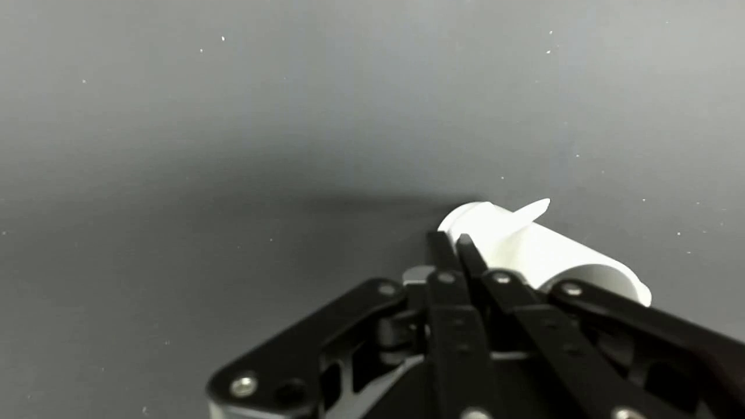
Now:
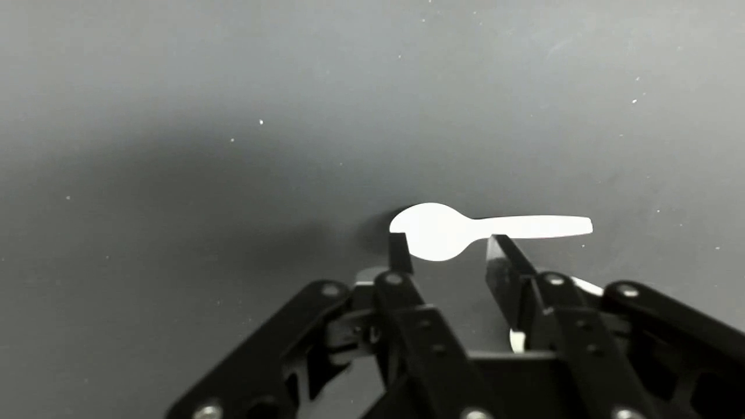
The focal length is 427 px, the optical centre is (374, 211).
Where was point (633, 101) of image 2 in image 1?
[546, 50]
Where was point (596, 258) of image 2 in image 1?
[515, 189]
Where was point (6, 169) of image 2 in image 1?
[44, 49]
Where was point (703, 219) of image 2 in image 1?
[625, 168]
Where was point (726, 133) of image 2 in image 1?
[645, 89]
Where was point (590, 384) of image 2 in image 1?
on the gripper
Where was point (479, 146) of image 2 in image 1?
[402, 74]
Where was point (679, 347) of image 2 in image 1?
on the gripper
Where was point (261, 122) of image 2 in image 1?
[222, 35]
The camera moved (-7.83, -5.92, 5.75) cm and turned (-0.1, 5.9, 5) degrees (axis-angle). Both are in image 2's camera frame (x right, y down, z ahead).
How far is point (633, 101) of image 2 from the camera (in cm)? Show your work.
Match in image 1: (546, 50)
Lens distortion: small
With the camera's turn undone = (546, 50) rotated by (0.1, -5.9, -5) degrees = (483, 42)
Shift in x = 483 - 633 = -150 px
Pixels from centre = 483 - 374 = 109 px
Depth = (focal length * move right - pixels from centre * move ahead) / shift = (427 * (-7.83) - 109 * 5.75) / (-150) = (-3343.41 - 626.75) / (-150) = -3970.16 / (-150) = 26.5 cm
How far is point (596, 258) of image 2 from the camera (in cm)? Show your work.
Match in image 1: (515, 189)
Lens distortion: small
With the camera's turn undone = (515, 189) rotated by (0.1, -5.9, -5) degrees = (465, 179)
Shift in x = 465 - 596 = -131 px
Pixels from centre = 465 - 374 = 91 px
Depth = (focal length * move right - pixels from centre * move ahead) / shift = (427 * (-7.83) - 91 * 5.75) / (-131) = (-3343.41 - 523.25) / (-131) = -3866.66 / (-131) = 29.5 cm
